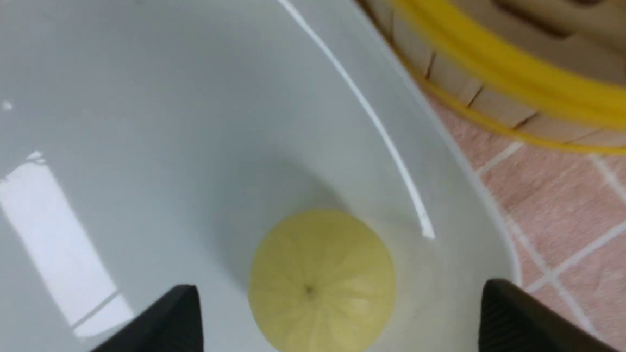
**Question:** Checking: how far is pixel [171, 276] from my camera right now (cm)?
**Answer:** 22.0 centimeters

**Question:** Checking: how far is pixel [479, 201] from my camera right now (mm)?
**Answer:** 180 millimeters

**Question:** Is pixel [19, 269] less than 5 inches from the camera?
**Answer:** No

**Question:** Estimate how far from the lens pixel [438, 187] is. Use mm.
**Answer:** 189 millimeters

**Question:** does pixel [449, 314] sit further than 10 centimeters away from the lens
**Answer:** Yes

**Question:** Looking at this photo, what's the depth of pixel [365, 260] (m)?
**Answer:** 0.174 meters

